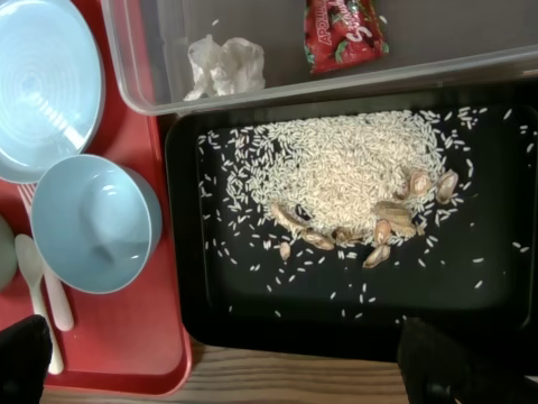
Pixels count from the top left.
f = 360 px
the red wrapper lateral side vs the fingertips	right
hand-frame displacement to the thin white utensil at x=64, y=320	left 0.169 m, down 0.200 m, forward 0.220 m
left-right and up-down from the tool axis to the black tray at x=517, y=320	right 0.213 m, down 0.117 m
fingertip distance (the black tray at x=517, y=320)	0.277 m
